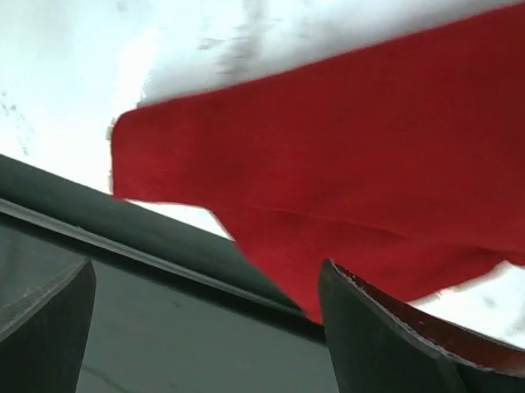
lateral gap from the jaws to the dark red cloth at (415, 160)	Right 0.084m
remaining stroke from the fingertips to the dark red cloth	0.051m
